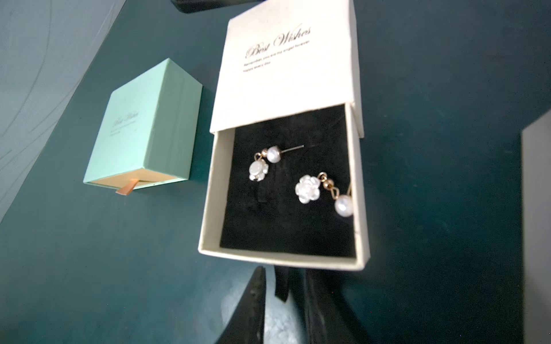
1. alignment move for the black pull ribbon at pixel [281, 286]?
0.002 metres right, 0.012 metres down
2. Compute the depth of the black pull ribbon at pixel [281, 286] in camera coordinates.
~0.105 metres
